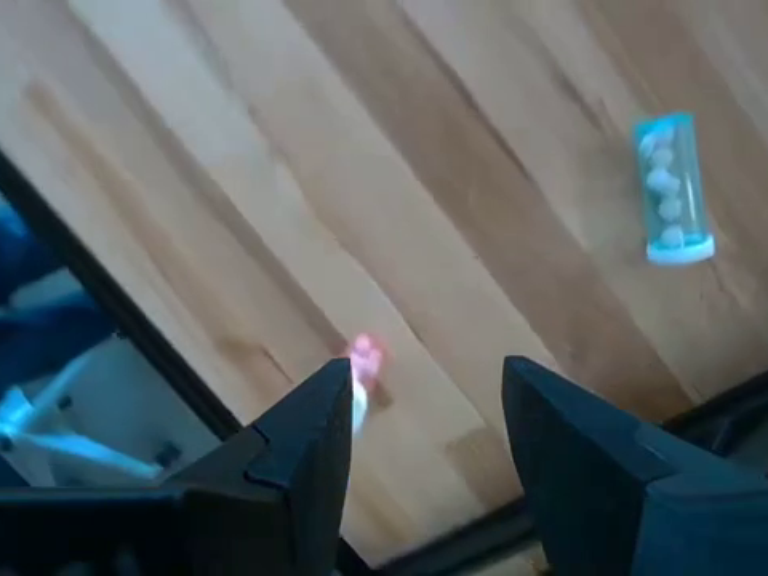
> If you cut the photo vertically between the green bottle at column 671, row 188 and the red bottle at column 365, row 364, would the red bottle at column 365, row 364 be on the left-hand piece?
yes
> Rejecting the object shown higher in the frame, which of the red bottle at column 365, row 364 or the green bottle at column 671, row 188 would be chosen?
the red bottle
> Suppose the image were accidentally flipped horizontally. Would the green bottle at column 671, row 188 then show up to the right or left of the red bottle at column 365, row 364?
left
